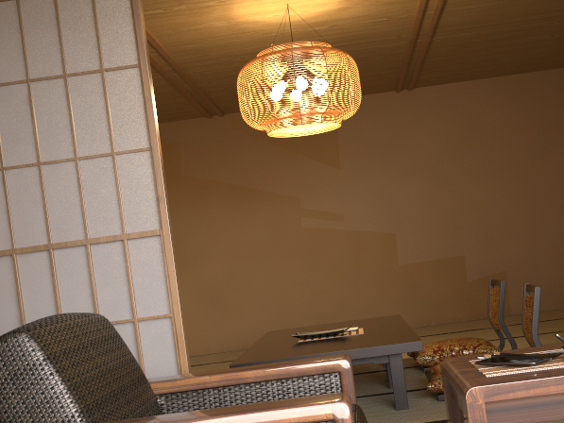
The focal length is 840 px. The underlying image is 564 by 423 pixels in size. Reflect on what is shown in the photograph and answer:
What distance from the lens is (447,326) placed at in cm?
842

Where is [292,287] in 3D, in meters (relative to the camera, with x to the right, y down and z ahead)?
(0.11, 0.81, 8.84)

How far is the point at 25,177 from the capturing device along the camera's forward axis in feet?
10.9

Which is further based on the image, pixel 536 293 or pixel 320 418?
pixel 536 293

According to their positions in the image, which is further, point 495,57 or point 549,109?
point 549,109

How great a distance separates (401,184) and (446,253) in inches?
34.2

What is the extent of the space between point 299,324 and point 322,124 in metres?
3.51

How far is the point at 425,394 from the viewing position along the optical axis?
4.64 meters

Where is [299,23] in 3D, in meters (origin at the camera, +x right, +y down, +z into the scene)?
(0.12, -1.32, 5.98)

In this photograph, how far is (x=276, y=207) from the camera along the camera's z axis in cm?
890

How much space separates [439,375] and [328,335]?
90 centimetres

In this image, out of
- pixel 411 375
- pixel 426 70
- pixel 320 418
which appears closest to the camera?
pixel 320 418

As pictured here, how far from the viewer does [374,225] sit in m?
8.80

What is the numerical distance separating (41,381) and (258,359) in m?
2.53

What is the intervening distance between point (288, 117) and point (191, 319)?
13.8 feet

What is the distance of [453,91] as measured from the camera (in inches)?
347

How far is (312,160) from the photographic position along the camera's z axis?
29.2 ft

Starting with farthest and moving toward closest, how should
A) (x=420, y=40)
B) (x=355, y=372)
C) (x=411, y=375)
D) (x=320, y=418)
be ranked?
(x=420, y=40)
(x=355, y=372)
(x=411, y=375)
(x=320, y=418)

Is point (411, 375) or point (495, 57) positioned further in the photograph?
point (495, 57)

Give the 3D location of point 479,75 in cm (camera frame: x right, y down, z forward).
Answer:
(202, -139, 857)

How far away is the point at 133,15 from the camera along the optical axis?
3022 millimetres

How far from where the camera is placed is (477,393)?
5.99 ft

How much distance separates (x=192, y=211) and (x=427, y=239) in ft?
8.22
